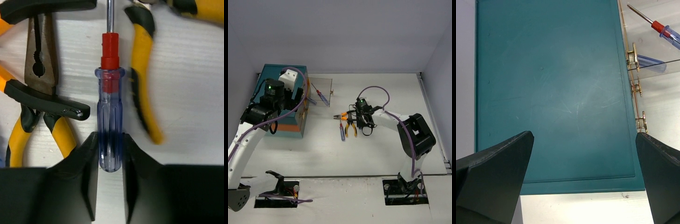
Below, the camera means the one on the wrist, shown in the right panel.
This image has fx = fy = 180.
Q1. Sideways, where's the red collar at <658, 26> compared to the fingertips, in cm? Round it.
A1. Best guess: 13 cm to the right.

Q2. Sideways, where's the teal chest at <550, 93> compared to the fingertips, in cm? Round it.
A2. Best guess: 5 cm to the left.

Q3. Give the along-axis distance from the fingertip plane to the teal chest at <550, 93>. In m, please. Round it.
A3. 0.09 m in the pointing direction.

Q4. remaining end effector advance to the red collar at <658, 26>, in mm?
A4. Still 261 mm.

